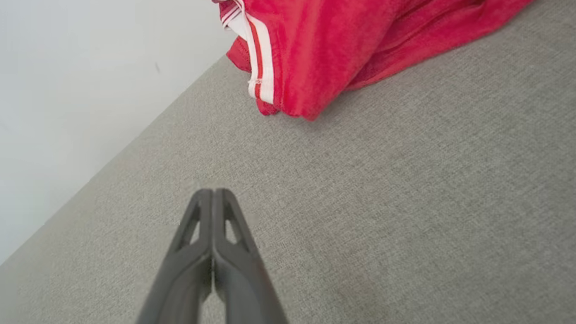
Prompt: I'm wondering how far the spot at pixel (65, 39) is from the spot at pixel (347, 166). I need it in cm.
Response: That's roughly 49.5 cm.

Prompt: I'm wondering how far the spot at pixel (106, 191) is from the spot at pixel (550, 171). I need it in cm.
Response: That's roughly 37.5 cm.

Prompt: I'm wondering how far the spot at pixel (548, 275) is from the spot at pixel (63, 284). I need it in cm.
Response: That's roughly 35.9 cm.

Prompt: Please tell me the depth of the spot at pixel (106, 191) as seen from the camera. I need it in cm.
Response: Maybe 36.6 cm.

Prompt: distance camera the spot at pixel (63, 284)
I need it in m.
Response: Estimated at 0.302 m.

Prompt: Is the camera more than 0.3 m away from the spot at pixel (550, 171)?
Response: Nope.

